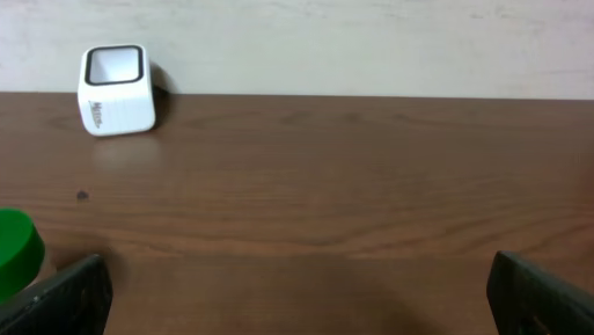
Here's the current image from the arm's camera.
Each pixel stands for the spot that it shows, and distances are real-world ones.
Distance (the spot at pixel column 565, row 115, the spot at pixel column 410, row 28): 27cm.
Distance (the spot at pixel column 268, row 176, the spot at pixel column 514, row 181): 27cm.
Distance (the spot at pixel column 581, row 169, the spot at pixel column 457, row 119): 16cm.
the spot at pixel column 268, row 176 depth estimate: 42cm.
